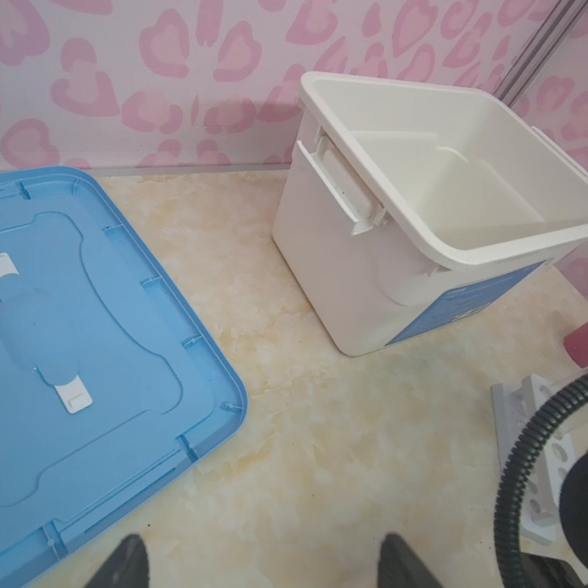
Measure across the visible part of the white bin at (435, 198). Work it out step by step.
Actual span ≈ 34.4 cm
Edges: (283, 255), (519, 118)
Span in the image = √((519 - 283)² + (255 - 118)²) = 273 px
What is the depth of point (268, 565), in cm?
30.0
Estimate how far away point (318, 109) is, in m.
0.345
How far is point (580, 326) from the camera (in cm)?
61.3
